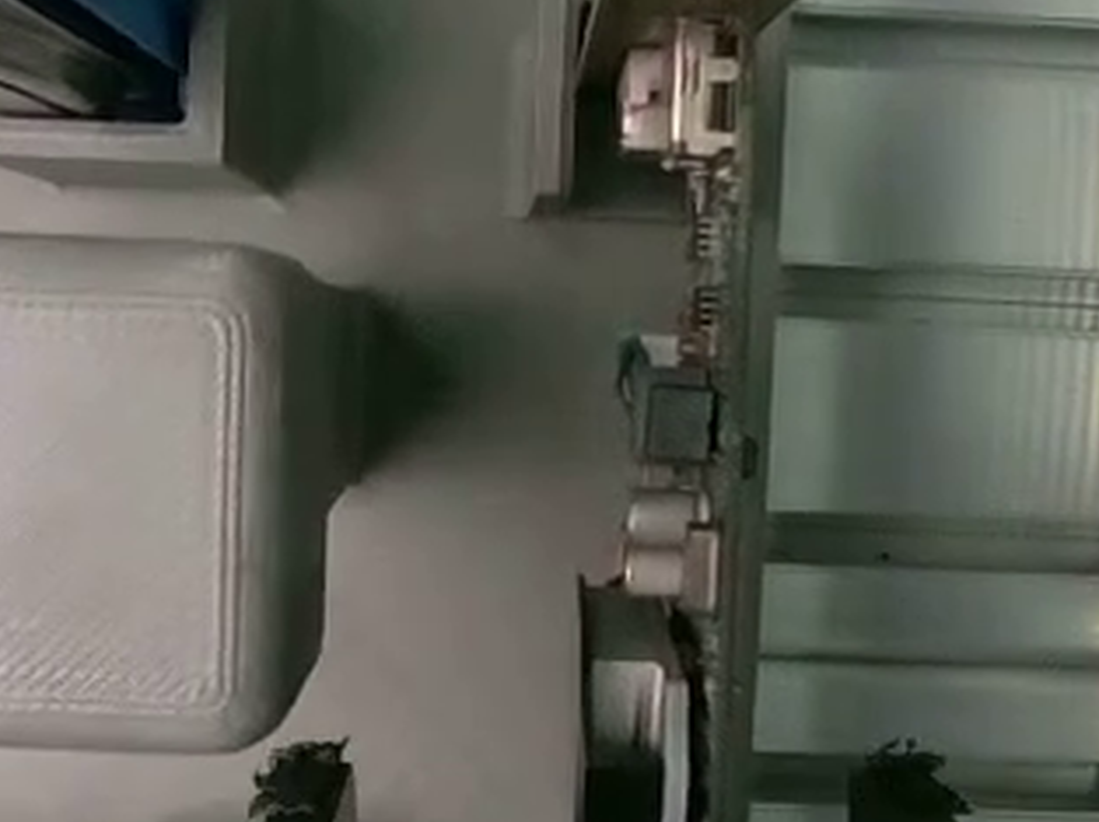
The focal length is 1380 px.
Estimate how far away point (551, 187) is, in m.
0.174
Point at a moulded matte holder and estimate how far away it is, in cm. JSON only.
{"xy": [75, 456], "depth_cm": 7.3}
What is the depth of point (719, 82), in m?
0.134
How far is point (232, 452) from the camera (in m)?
0.074
